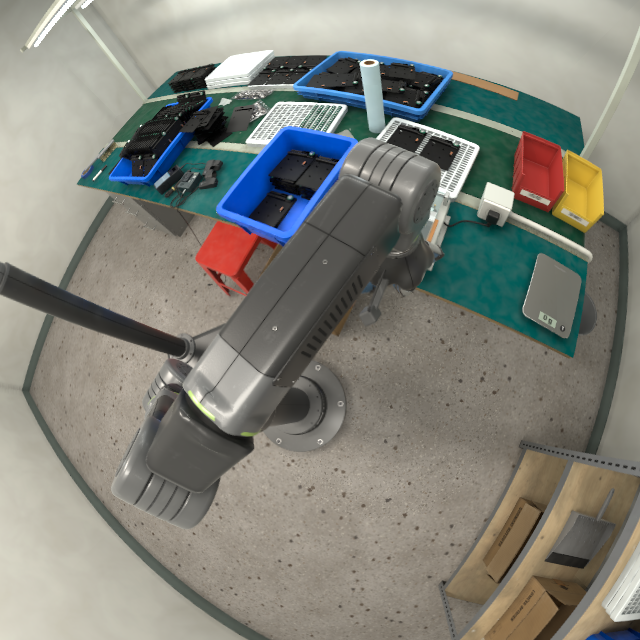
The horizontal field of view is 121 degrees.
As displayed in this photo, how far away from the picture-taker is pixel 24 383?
203.1 centimetres

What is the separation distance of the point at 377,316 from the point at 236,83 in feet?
5.686

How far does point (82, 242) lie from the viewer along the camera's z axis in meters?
2.296

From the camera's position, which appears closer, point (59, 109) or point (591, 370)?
point (591, 370)

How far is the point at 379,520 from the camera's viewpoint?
1.261 metres

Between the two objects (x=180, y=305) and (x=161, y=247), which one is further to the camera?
(x=161, y=247)

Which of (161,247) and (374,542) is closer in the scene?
(374,542)

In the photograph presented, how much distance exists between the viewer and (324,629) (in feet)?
3.579

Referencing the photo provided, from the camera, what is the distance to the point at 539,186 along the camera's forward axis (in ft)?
2.563

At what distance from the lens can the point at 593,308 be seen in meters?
1.059

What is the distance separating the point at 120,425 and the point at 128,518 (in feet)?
2.301

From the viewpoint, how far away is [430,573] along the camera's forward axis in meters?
1.106

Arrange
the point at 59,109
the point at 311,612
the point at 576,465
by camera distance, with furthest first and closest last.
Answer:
1. the point at 59,109
2. the point at 311,612
3. the point at 576,465

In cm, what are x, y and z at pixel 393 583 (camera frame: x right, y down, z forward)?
(38.7, 138.8, 112.9)

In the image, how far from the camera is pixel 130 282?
2.047 m

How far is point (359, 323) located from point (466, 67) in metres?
1.564

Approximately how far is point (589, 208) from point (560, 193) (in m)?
0.205

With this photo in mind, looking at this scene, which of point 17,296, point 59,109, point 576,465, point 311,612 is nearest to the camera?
point 17,296

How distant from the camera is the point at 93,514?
4.659 ft

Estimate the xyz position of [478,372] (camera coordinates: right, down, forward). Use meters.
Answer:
(0.799, 0.265, 1.364)

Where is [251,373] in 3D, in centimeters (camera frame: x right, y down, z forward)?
(-4.8, 3.7, 20.4)

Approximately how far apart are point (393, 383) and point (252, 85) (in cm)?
173.7

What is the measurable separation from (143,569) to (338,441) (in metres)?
1.612
